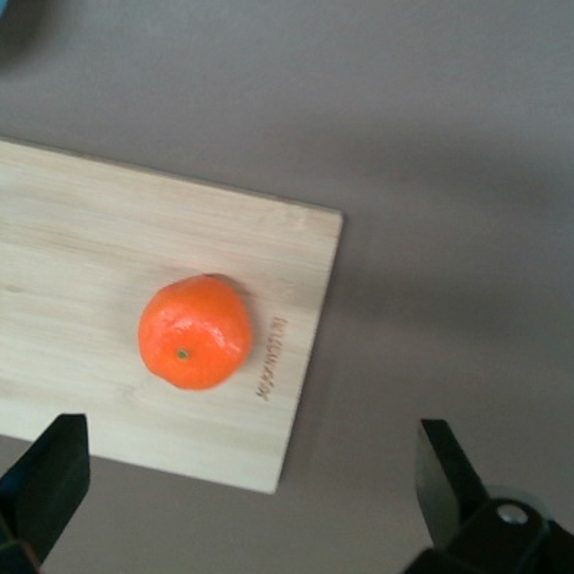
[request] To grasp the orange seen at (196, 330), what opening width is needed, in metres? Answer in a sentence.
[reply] To grasp the orange seen at (196, 330), the gripper must open about 0.075 metres.
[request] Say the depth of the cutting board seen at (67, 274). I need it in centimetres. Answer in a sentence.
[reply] The camera is separated from the cutting board seen at (67, 274) by 40.0 centimetres.
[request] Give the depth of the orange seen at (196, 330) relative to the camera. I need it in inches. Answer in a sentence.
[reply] The camera sees the orange seen at (196, 330) at a depth of 13.8 inches.
